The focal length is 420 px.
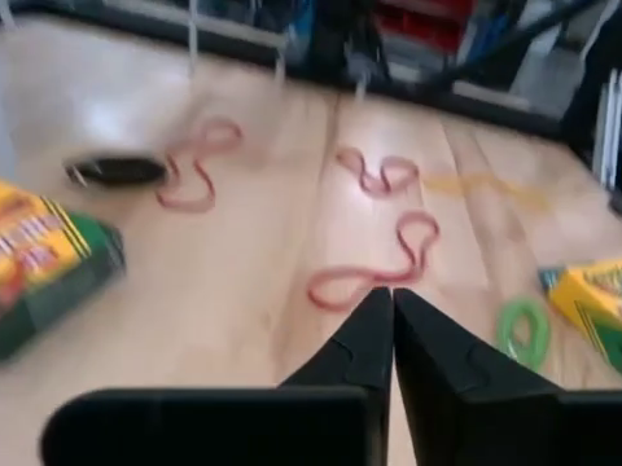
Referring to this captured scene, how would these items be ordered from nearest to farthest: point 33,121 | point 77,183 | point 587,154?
point 77,183 → point 33,121 → point 587,154

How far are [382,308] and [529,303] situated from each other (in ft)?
0.738

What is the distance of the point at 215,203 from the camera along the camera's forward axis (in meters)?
0.302

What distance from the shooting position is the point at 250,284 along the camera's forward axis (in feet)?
0.805

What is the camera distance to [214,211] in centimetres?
29.5

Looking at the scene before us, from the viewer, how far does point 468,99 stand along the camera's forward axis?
1.887ft

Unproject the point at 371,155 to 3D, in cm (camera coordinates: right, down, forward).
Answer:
(6.0, -7.6, 41.3)

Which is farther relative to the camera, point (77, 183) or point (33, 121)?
point (33, 121)

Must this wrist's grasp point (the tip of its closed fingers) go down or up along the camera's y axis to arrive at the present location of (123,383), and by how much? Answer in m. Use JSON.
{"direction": "down", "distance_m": 0.044}

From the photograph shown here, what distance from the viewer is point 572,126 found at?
55.2cm

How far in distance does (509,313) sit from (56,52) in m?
0.512

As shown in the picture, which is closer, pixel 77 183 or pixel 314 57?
pixel 77 183

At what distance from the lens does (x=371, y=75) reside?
555mm

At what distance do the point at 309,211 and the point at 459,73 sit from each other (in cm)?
35.9

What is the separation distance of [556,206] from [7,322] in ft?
1.437

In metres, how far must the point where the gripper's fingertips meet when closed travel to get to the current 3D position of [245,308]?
0.137

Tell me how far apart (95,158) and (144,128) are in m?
0.080

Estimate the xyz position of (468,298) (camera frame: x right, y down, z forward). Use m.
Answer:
(0.104, 0.043, 0.266)

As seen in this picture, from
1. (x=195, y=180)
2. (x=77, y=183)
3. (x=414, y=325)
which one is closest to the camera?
(x=414, y=325)

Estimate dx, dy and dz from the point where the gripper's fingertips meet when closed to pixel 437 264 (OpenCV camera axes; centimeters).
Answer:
(6.8, 0.3, 18.2)

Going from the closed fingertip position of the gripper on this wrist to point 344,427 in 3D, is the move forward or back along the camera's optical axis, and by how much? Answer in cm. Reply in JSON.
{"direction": "back", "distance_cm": 7.3}

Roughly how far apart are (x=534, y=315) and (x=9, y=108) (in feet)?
1.401

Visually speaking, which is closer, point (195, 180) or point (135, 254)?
point (135, 254)

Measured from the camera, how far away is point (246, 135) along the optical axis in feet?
1.309

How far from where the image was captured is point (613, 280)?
0.873 feet

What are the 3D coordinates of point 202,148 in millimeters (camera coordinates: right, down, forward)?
(-89, -71, 363)

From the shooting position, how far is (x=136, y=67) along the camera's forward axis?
0.483 metres
